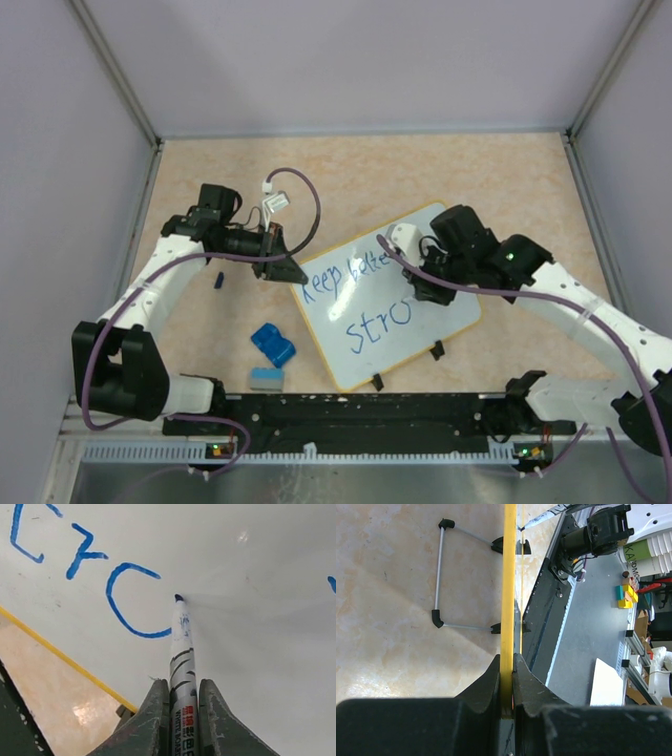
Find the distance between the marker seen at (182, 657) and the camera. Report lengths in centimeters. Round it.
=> Looks like 15 centimetres.
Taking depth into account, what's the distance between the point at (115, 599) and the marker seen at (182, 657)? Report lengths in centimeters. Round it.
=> Approximately 8 centimetres.
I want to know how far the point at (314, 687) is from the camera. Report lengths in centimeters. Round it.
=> Its depth is about 19 centimetres.
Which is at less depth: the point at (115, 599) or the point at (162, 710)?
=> That's the point at (162, 710).
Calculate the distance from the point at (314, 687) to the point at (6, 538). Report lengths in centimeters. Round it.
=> Somewhere around 18 centimetres.
